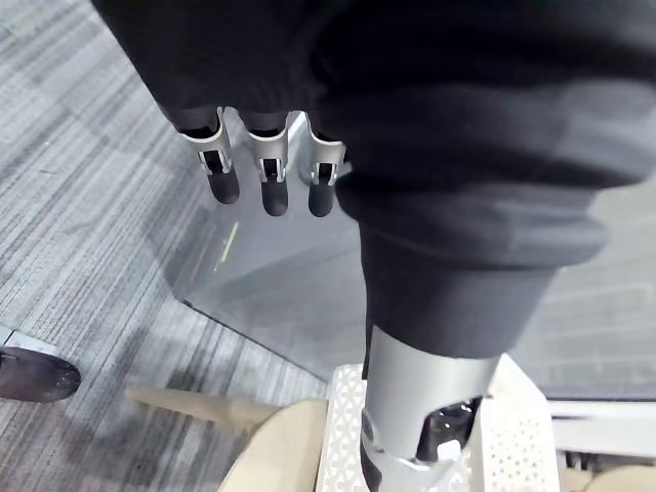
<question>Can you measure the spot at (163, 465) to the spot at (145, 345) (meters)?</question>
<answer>They're about 0.213 meters apart.</answer>
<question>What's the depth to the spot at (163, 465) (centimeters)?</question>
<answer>Looks like 55.3 centimeters.</answer>
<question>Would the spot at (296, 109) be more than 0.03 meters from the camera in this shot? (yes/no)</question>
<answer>Yes</answer>
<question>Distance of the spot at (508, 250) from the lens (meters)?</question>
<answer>The spot at (508, 250) sits about 0.054 meters away.</answer>
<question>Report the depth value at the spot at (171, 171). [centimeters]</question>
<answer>I'd say 70.4 centimeters.</answer>
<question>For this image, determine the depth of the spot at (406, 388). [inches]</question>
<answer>It's about 3.2 inches away.</answer>
